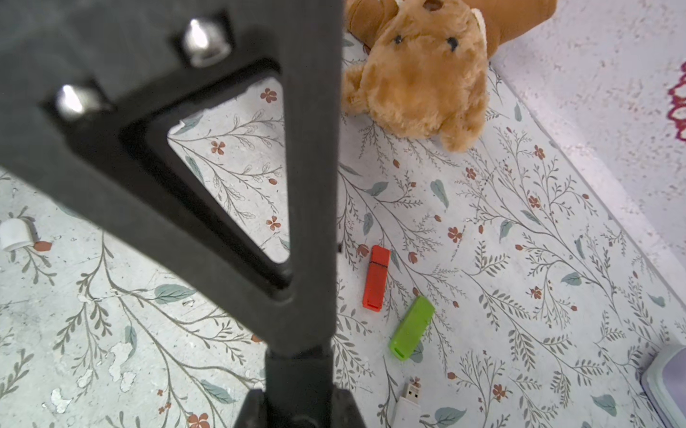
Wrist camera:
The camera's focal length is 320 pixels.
(1) Estimate the distance between the camera and the loose white cap @ (16, 234). Report lengths in cm. Number only.
Solution: 19
(2) If I drew a straight line from the green drive @ (412, 328) to the uncapped white drive @ (407, 417), how long would it be? Report lengths in cm. Number only.
Solution: 7
(3) Estimate the distance between the camera and the uncapped white drive @ (407, 417). Report lengths in cm. Number only.
Solution: 26
(4) distance camera the green drive @ (412, 328)
Report lengths in cm. Number only.
Solution: 29
